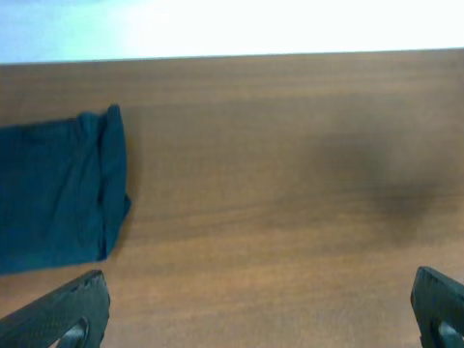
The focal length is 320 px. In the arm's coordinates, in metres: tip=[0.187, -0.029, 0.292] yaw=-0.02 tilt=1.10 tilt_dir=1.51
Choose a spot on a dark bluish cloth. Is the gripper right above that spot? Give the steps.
Dark bluish cloth: at (42, 203)
Where the gripper would land: below the image
Error right in the image ≈ -0.267 m
Error up in the image ≈ 0.179 m
Image right, in the arm's axes = (cos(yaw), sin(yaw)) = (cos(-0.02), sin(-0.02)) = (1.000, -0.020)
Image up, in the arm's axes = (-sin(yaw), cos(yaw)) = (0.020, 1.000)
Move = error right × image right + error up × image up = -0.267 × (1.000, -0.020) + 0.179 × (0.020, 1.000) = (-0.263, 0.184) m
Goal = tip + move = (0.187, -0.029) + (-0.263, 0.184) = (-0.076, 0.155) m
Length of the move = √((-0.263)² + 0.184²) = 0.321 m
Lined up (within 0.02 m)? 0.321 ≥ 0.02, so no
